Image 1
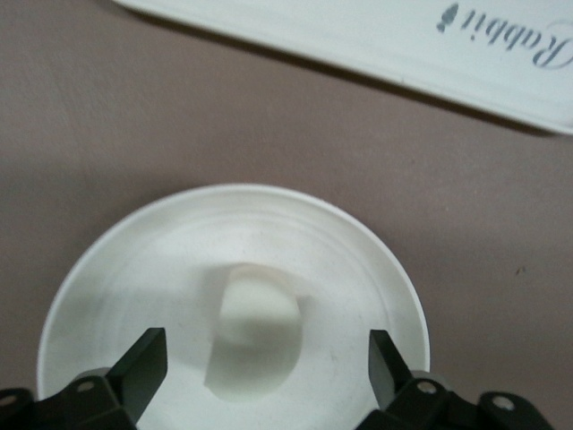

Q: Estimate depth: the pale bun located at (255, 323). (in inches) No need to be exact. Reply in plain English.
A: Approximately 7 inches.
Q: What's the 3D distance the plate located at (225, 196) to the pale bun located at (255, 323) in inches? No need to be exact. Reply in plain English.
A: I get 3 inches.
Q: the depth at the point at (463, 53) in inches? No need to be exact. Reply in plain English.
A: Approximately 7 inches.
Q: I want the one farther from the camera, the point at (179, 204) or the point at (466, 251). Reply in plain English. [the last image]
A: Farther: the point at (466, 251)
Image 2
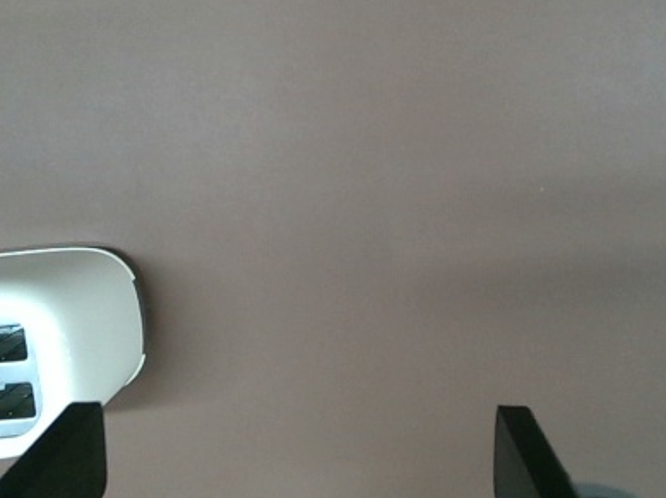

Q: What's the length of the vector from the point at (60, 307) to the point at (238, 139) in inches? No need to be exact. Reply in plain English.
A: That's roughly 9 inches.
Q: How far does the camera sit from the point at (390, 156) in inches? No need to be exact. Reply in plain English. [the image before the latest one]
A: About 8 inches.
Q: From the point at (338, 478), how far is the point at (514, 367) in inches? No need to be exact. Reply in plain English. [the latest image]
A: Around 8 inches.
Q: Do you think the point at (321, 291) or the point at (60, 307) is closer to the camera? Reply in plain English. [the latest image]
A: The point at (60, 307) is in front.
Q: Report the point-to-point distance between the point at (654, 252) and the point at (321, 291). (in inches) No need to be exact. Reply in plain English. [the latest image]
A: Just about 12 inches.
